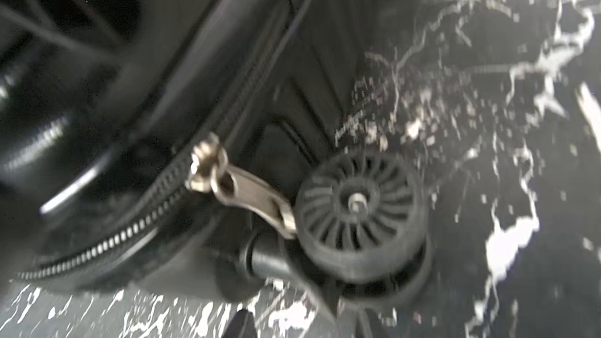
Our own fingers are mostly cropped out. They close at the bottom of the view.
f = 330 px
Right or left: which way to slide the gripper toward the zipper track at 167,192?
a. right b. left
b
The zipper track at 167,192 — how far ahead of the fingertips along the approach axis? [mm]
13 millimeters
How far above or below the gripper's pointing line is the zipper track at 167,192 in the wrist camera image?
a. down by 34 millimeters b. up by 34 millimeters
b
